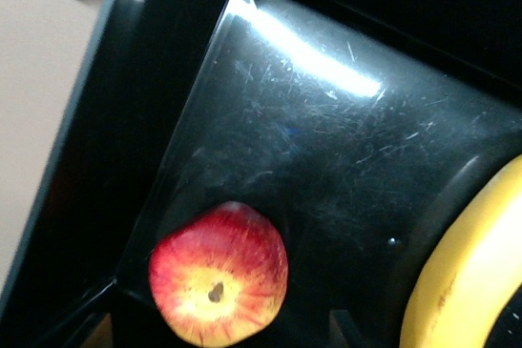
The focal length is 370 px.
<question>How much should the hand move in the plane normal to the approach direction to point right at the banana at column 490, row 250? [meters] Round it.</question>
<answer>Move the gripper 0.13 meters right and 0.03 meters up.</answer>
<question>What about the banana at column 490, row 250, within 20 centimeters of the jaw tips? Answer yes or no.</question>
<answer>Yes</answer>
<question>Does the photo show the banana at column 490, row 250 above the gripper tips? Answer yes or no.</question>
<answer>Yes.</answer>
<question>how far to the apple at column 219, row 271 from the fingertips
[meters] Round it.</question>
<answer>About 0.02 meters straight-line.</answer>
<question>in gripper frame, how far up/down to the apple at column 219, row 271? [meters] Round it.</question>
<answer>In the end effector's frame, the vertical correction needed to align with the apple at column 219, row 271 is 0.02 meters up.</answer>
